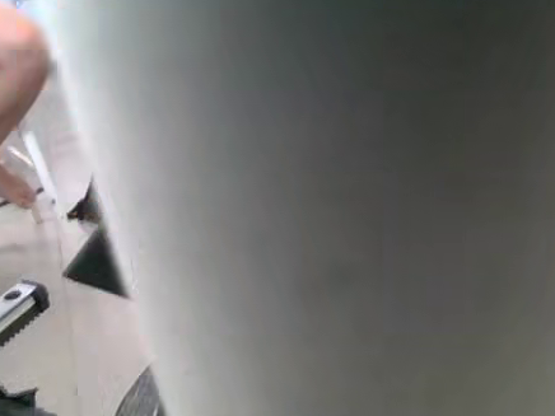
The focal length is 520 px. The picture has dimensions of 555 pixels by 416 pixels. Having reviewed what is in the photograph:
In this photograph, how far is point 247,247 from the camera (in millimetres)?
57

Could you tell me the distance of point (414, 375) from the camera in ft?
0.190

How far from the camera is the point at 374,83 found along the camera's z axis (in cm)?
4.9

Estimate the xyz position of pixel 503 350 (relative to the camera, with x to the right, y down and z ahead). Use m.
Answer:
(0.026, 0.016, 0.057)

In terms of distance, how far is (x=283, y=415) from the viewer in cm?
6.3

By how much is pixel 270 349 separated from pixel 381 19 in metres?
0.037

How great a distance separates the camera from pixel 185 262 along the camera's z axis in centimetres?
6.0

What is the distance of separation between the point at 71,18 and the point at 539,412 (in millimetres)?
71

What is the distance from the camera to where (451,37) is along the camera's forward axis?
0.154 ft

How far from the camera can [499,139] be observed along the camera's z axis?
0.162 feet

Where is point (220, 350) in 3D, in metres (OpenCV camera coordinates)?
(-0.007, 0.017, 0.062)

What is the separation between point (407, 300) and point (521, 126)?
21 millimetres

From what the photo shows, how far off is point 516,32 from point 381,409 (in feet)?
0.141

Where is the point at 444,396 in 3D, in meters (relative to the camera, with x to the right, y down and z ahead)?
(0.020, 0.022, 0.059)

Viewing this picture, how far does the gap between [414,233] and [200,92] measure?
0.026m

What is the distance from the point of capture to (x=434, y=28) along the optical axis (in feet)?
0.154

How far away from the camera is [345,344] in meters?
0.057
